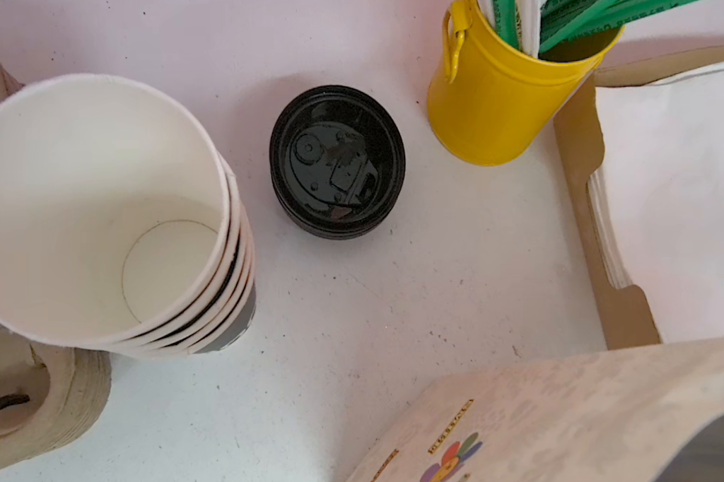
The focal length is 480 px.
width of the black lid in scene (millimeters): 90
the black lid camera range (millimeters): 330
